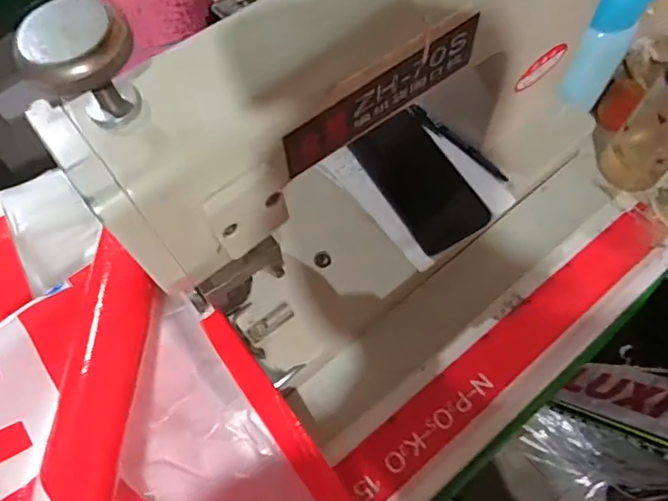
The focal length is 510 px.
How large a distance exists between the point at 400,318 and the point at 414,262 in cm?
5.8

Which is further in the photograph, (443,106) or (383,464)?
(443,106)

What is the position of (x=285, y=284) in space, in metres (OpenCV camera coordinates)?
(-0.047, 0.032, 0.487)

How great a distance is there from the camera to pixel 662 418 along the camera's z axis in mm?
819

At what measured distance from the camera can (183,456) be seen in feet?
1.446

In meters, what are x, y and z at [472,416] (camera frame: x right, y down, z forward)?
(0.128, 0.154, 0.478)

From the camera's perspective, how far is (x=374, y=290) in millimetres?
484

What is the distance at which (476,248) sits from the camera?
52.7 cm

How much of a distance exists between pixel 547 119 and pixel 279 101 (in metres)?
0.410

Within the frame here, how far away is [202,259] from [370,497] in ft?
0.867

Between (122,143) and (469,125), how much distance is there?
357mm

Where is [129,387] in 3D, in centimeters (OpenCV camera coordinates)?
(-13.9, 9.3, 34.7)

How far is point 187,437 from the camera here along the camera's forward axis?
0.442m

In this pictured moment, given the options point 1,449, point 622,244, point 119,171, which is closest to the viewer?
point 119,171

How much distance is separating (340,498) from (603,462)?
2.797 ft

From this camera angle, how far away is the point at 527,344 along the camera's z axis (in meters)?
0.504

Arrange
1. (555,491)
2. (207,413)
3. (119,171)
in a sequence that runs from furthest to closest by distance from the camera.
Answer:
(555,491) > (207,413) > (119,171)

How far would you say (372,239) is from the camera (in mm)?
502

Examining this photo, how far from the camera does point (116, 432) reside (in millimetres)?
325

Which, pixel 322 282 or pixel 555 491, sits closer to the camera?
pixel 322 282

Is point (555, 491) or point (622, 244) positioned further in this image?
point (555, 491)

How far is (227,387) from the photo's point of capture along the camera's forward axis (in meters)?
0.446

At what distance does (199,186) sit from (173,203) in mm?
17
